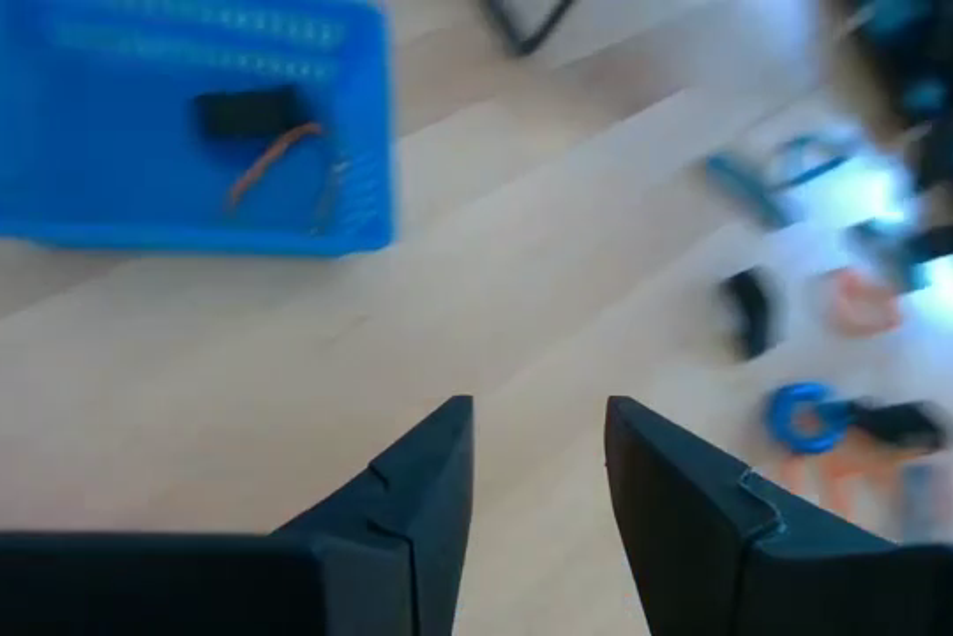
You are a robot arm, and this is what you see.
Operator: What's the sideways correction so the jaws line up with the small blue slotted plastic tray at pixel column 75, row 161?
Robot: 189 millimeters to the left
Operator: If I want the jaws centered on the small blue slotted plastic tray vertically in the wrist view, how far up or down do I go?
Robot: 38 millimeters up
